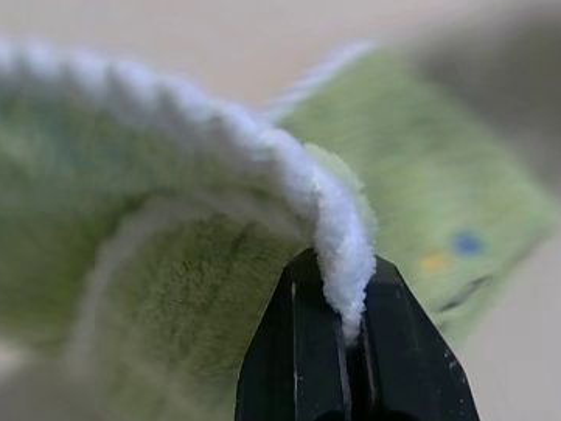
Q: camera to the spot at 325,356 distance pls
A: Its depth is about 9.0 centimeters.
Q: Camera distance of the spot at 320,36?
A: The depth is 31.0 centimeters.
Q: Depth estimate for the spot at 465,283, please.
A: 25.0 centimeters from the camera.
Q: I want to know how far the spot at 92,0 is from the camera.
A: Looks like 31.2 centimeters.
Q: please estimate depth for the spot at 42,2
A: It's roughly 30.9 centimeters from the lens.
